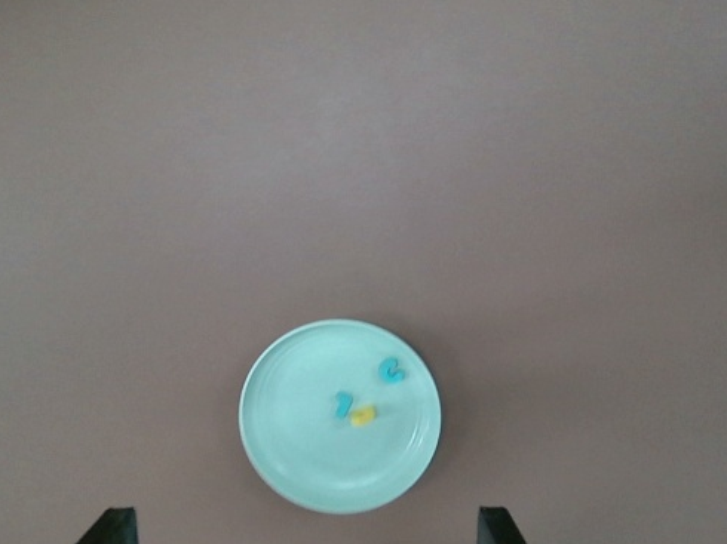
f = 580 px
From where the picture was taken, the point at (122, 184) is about 0.557m away.
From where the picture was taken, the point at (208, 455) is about 0.585m away.
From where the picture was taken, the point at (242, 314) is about 0.569m away.
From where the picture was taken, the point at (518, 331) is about 0.567m away.
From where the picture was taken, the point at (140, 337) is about 0.572m away.
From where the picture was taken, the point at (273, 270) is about 0.564m away.
